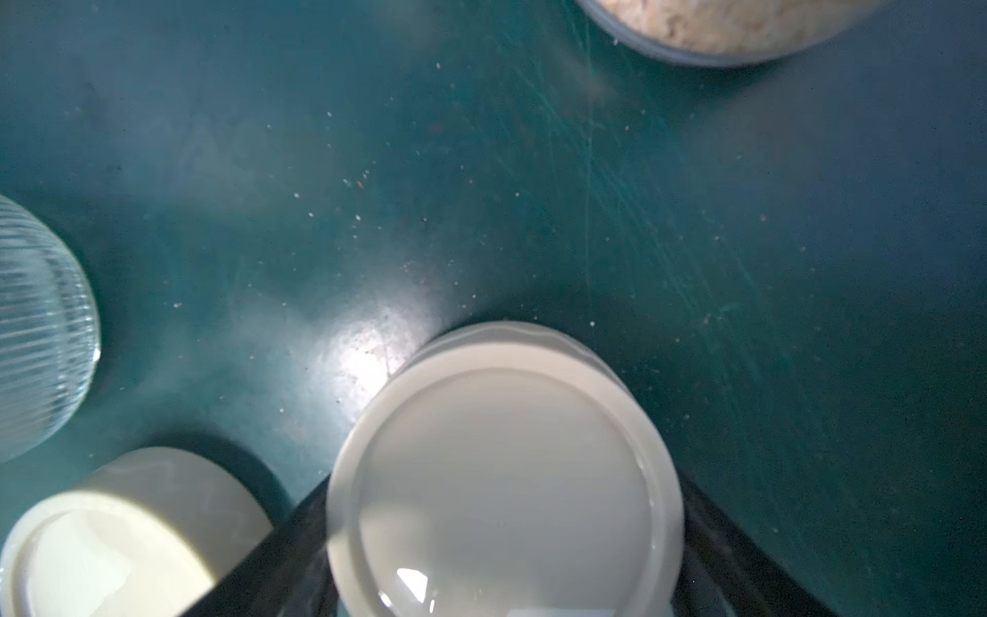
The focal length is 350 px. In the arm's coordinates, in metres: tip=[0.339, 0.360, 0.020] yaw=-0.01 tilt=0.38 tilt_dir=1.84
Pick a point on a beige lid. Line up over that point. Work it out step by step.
Beige lid: at (506, 475)
Going straight down, the gripper lands at: (496, 485)
Offset right in the image ~ 0.005 m
Offset up in the image ~ 0.017 m
Image right, in the arm's axes = (cos(yaw), sin(yaw)) = (cos(-0.01), sin(-0.01)) = (1.000, -0.010)
Image up, in the arm's axes = (-sin(yaw), cos(yaw)) = (0.010, 1.000)
Move = offset right * image right + offset up * image up = 0.005 * (1.000, -0.010) + 0.017 * (0.010, 1.000) = (0.005, 0.017) m
Target = tip + move = (0.339, 0.360) + (0.005, 0.017) = (0.344, 0.377) m
Distance to move = sqrt(0.005**2 + 0.017**2) = 0.018 m
Lined up to begin with (within 0.02 m)? 0.018 < 0.02, so yes
